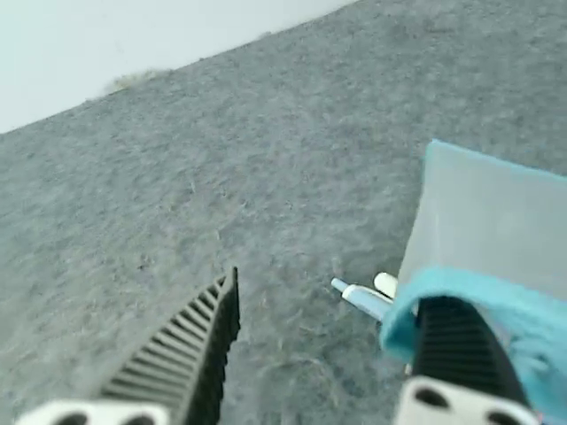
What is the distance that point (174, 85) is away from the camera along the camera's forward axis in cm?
38.9

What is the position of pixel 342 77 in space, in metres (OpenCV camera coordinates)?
(0.053, -0.123, 0.360)

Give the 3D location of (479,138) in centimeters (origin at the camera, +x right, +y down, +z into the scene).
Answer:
(14.1, -5.5, 28.8)

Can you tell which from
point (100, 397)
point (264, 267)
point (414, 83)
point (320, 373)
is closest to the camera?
point (100, 397)

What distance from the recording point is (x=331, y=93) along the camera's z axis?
0.350 m

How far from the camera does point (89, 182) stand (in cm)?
32.2

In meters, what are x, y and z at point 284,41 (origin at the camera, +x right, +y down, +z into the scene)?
(0.002, -0.176, 0.407)

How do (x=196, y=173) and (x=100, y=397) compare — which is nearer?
(x=100, y=397)

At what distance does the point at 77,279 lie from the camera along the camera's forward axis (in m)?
0.269

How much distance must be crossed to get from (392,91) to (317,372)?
238 millimetres

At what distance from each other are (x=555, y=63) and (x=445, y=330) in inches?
12.79

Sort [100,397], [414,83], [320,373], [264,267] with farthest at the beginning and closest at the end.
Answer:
[414,83] → [264,267] → [320,373] → [100,397]

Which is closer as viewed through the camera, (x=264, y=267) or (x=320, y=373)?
(x=320, y=373)

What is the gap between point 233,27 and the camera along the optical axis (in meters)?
0.421

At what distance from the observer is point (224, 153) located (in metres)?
0.324

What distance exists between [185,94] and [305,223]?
192mm

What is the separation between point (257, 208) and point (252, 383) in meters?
0.120

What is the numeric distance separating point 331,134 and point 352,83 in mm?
66

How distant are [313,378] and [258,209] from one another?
12.3 centimetres

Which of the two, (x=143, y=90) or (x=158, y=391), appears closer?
(x=158, y=391)

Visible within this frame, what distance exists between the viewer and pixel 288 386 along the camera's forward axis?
8.38 inches

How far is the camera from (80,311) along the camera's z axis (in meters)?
0.255

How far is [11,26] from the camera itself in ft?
1.170
